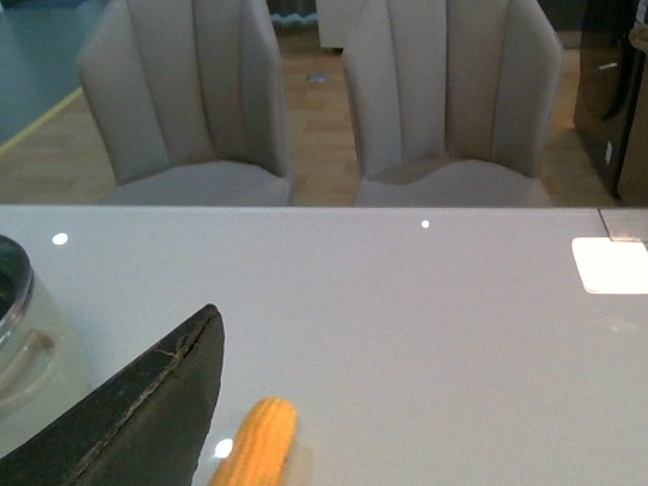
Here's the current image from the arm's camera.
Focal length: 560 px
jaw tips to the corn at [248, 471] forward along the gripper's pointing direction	17.0 cm
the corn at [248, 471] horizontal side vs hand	left
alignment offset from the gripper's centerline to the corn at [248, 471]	left 12.1 cm, then down 29.0 cm
